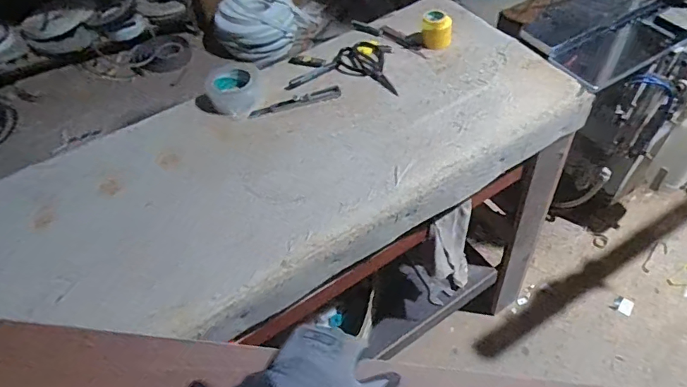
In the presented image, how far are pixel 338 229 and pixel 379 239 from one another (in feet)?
0.29

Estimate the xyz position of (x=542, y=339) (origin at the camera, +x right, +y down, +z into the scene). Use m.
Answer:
(0.710, 0.519, 1.557)

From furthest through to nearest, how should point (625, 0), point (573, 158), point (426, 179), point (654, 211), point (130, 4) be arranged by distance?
point (130, 4)
point (654, 211)
point (573, 158)
point (625, 0)
point (426, 179)

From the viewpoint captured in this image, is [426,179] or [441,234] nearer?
[426,179]

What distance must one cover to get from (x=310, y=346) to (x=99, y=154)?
2.204 feet

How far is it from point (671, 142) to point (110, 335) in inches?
61.40

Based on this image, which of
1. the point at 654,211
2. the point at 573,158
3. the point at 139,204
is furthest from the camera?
the point at 654,211

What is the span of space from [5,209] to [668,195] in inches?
84.57

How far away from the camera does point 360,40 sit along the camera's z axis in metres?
1.07

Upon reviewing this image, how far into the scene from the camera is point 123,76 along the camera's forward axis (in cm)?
255.7

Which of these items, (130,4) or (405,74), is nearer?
(405,74)

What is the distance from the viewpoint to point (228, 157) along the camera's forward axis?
91.6 centimetres

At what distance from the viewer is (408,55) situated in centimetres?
103.5

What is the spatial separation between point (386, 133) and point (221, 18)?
6.385ft

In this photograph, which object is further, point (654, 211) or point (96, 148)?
point (654, 211)

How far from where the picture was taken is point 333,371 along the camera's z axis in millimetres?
510

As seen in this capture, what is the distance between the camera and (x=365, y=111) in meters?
0.95

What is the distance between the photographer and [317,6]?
2693 mm

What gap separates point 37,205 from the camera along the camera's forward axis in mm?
919

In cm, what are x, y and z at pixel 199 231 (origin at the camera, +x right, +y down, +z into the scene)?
(-25.4, 7.0, 85.7)

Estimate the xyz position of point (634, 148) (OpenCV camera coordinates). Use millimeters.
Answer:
(804, -124, 1189)

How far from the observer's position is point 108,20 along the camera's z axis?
2528 mm

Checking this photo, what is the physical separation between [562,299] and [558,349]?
194mm
